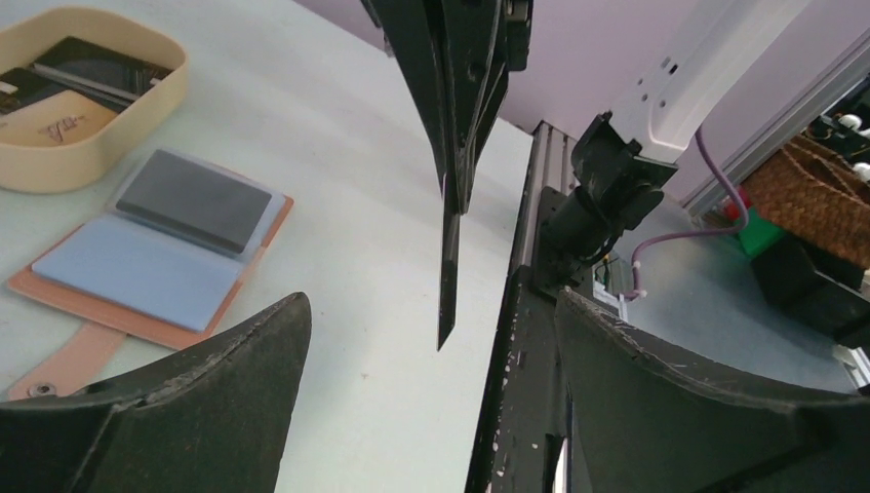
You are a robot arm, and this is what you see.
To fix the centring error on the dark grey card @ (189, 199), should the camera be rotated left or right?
Left.
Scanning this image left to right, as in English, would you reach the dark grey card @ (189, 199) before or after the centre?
Before.
